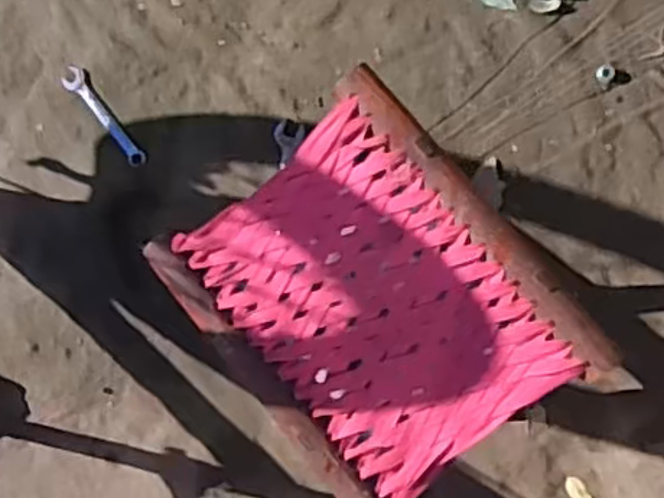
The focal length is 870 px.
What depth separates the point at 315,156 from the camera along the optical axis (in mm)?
737

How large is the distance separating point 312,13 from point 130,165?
0.916 feet

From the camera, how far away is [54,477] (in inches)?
42.22

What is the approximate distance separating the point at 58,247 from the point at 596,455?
67.7cm

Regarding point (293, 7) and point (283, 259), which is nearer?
point (283, 259)

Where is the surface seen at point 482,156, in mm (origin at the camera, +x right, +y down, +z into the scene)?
(172, -105, 1001)

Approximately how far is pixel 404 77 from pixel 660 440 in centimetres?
50.0

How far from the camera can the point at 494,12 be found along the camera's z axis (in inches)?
39.13

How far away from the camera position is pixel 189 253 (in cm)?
75.1

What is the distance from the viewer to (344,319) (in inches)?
29.01

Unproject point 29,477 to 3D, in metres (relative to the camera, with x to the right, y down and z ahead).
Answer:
(-0.377, 0.284, 1.073)

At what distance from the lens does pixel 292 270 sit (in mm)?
743

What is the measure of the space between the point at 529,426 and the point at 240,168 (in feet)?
1.488

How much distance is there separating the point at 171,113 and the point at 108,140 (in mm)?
82

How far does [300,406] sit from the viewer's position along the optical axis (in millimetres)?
734

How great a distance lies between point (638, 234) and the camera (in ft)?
3.214

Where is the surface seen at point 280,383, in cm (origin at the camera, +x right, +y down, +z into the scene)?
(-4.4, 11.4, 73.8)

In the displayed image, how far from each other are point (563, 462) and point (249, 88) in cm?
56.5

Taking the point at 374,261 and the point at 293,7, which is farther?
the point at 293,7

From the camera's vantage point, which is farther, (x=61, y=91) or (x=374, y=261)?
(x=61, y=91)

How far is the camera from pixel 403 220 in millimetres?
729
